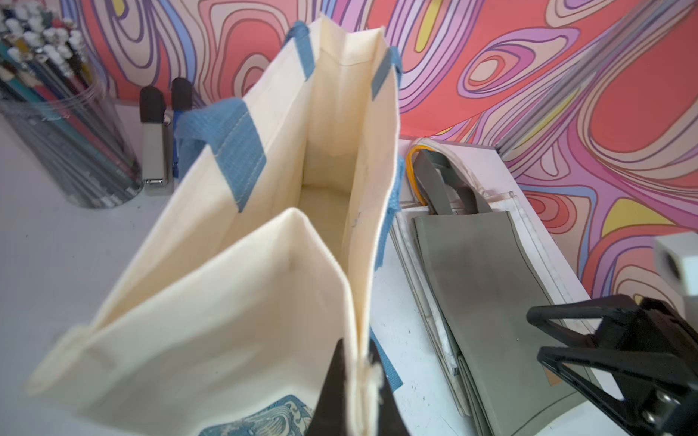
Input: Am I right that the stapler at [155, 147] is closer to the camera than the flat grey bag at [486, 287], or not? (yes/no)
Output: Yes
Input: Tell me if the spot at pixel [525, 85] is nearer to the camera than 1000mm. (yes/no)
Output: Yes
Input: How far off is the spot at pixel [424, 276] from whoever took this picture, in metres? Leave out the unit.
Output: 0.409
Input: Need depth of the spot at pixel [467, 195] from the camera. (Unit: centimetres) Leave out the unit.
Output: 51.9
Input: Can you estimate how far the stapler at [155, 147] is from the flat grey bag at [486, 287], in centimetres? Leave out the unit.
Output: 54.7
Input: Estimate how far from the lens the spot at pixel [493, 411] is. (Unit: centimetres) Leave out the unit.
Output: 32.6
